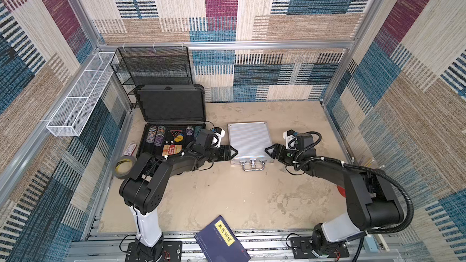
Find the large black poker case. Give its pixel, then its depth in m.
(172, 116), 1.069 m
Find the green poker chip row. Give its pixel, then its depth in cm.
(197, 131), 105.4 cm
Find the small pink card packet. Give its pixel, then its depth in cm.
(130, 148), 102.7 cm
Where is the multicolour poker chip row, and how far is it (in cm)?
(155, 133), 105.2 cm
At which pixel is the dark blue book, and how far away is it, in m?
(221, 248), 0.756 m
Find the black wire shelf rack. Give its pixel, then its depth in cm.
(133, 68), 107.6 cm
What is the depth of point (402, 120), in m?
0.734
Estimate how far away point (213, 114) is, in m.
1.183
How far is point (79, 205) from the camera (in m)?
0.820
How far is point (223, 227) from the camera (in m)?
0.788
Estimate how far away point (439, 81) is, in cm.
60.6
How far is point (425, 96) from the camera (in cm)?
64.8
